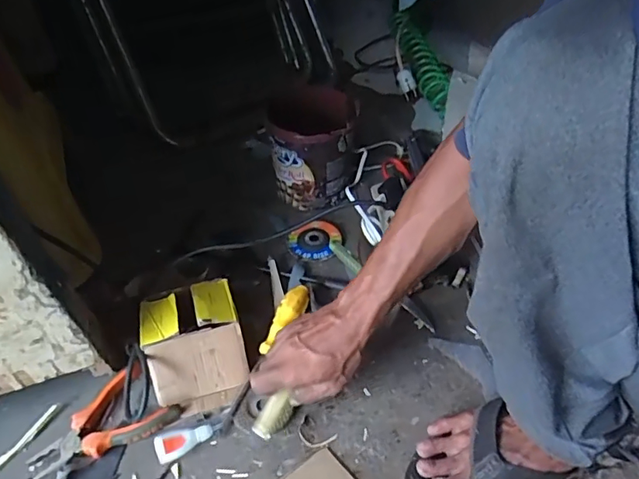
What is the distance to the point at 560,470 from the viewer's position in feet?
1.599

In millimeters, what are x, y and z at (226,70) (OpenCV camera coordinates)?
(-233, -424, 1258)

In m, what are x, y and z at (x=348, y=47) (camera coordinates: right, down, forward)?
(0.073, -0.483, 1.259)

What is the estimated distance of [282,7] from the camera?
1.116 meters

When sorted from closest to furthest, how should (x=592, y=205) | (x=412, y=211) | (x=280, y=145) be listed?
(x=592, y=205)
(x=412, y=211)
(x=280, y=145)

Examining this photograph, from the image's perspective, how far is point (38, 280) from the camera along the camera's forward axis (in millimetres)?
472

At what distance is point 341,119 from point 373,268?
42.5 cm

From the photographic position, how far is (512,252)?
0.298m

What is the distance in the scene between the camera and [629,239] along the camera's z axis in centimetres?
27.5

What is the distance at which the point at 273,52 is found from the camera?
1342 mm

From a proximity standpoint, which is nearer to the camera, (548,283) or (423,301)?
(548,283)

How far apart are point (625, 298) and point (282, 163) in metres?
0.560

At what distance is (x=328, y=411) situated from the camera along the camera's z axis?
58.9 cm

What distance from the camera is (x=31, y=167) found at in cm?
62.9

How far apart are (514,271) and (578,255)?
3.6 cm

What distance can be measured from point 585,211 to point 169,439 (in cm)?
48.1

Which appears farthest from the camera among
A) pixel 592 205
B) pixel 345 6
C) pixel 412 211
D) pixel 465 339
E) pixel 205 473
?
pixel 345 6

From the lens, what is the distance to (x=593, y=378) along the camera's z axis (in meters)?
0.416

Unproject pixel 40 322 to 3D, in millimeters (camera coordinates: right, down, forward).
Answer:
(-281, 83, 504)

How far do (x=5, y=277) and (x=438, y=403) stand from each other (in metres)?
0.476

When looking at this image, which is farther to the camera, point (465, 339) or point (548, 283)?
point (465, 339)

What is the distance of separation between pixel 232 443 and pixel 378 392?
18.0 centimetres

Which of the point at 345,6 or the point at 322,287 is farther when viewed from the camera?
the point at 345,6
